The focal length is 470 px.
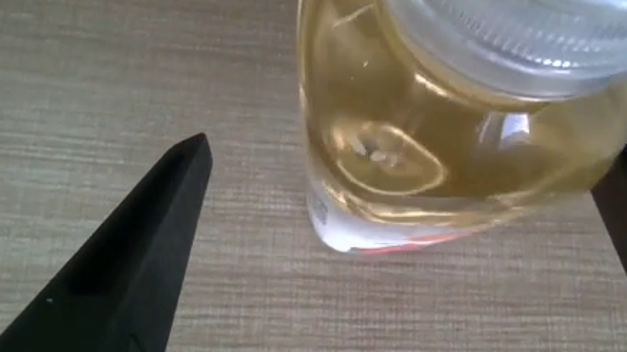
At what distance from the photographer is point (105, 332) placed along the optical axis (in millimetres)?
70

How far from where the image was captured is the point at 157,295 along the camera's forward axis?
0.297 feet

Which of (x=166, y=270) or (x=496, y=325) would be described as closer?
(x=166, y=270)

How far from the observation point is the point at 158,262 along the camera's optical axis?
3.57 inches

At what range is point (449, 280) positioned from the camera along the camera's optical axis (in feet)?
0.686

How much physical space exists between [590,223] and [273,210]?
0.152 meters

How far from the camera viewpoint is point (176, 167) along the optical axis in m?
0.106

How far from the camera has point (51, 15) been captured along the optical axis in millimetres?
238

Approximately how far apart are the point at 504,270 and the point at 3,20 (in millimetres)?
266

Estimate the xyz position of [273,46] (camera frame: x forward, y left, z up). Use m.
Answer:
(0.236, 0.019, 0.065)

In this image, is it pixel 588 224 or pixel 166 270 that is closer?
pixel 166 270

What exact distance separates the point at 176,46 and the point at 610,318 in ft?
0.800

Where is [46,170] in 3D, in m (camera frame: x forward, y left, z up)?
(0.220, 0.119, 0.003)

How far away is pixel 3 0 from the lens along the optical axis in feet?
0.786

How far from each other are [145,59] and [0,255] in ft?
0.349

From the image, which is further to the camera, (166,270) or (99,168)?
(99,168)

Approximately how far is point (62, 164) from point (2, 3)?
90mm

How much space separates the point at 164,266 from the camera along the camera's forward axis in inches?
3.68

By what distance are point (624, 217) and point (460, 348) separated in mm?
127

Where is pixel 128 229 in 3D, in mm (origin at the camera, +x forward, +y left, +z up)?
(89, 34, -10)

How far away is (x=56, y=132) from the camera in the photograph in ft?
0.735
